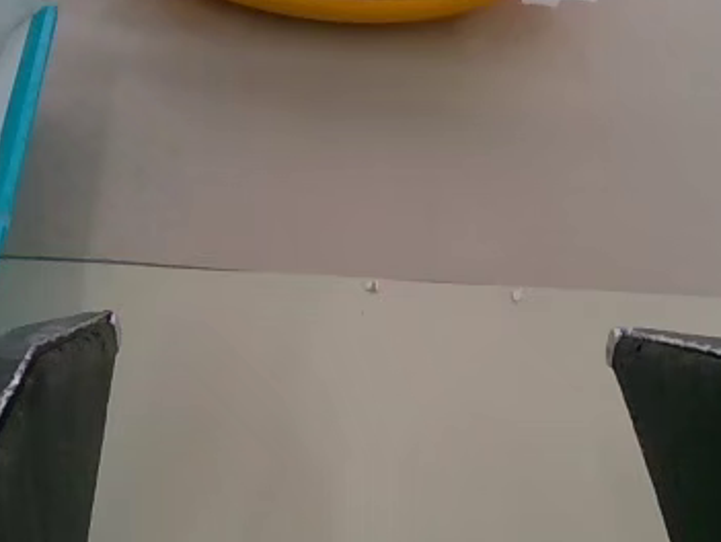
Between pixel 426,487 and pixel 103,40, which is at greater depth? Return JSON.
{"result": "pixel 103,40"}
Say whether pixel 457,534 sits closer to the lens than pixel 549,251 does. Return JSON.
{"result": true}
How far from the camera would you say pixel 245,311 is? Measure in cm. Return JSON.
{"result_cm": 20.4}
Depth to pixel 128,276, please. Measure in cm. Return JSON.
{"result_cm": 20.5}
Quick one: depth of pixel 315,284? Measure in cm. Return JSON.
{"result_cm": 21.3}
